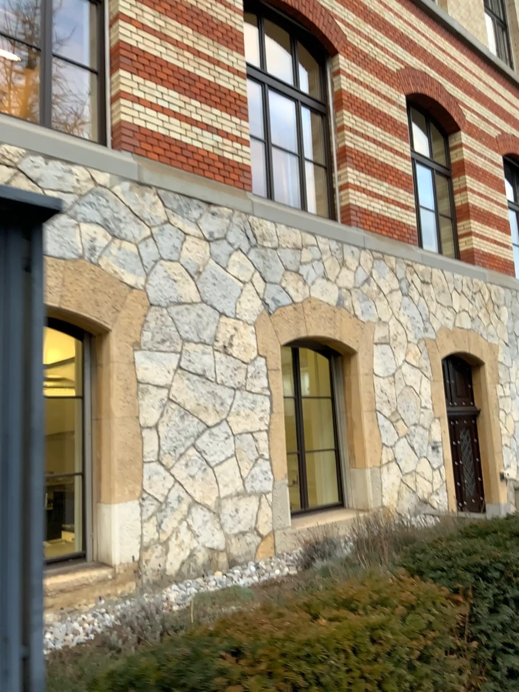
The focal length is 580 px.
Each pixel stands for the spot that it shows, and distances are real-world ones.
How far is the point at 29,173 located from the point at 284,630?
12.8 ft

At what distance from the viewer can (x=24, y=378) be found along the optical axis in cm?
133

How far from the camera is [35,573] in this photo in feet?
4.30

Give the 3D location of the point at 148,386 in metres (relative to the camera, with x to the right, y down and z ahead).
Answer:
(-0.92, 0.40, 4.82)

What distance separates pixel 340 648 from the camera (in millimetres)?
1566

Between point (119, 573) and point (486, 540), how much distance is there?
9.91ft

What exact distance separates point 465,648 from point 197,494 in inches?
127

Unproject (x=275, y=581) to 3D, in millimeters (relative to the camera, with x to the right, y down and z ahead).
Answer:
(86, 1195, 2834)

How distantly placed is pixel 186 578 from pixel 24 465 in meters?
3.68

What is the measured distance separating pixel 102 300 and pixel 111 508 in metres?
1.67

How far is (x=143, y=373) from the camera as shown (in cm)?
479

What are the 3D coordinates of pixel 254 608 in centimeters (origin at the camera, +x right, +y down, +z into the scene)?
(-1, 84, 179)

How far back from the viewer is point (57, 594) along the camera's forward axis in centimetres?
419

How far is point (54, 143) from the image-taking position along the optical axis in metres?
4.61

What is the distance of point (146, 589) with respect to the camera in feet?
14.7

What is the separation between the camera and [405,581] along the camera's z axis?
2061 mm

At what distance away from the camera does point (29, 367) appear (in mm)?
1342
